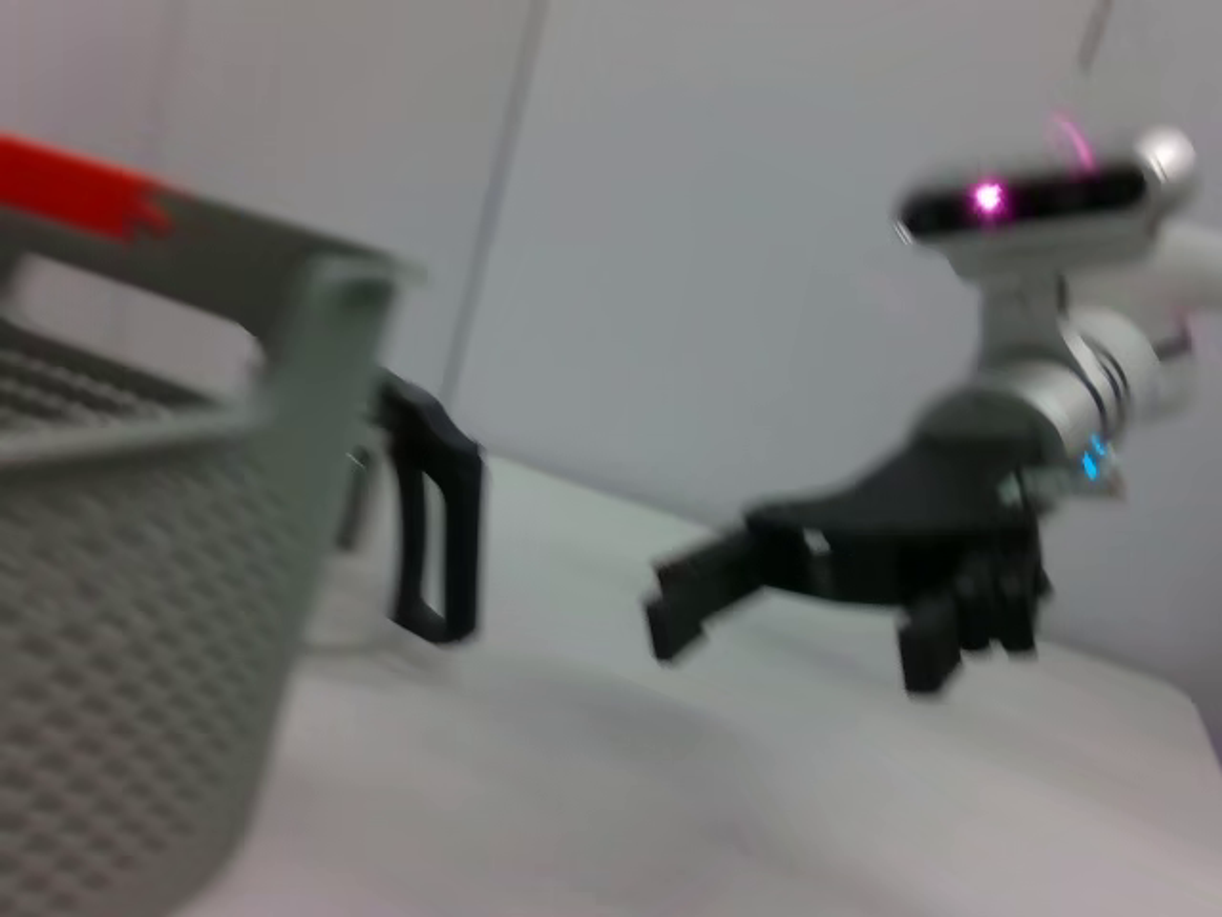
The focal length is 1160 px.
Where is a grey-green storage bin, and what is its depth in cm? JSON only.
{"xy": [167, 514], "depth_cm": 26.0}
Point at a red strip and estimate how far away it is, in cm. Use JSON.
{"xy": [69, 190], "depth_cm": 39.7}
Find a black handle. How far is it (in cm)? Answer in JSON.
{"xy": [430, 447], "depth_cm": 49.3}
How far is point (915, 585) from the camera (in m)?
0.356
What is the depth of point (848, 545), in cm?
36.3
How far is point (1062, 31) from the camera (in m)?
0.777
